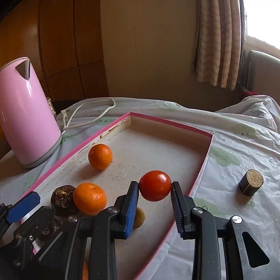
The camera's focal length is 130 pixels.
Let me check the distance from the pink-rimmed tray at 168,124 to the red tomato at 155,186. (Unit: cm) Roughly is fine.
16 cm
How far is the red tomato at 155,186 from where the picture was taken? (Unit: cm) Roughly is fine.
11 cm
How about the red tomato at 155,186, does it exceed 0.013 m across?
yes
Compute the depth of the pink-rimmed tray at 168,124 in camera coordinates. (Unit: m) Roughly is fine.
0.25 m
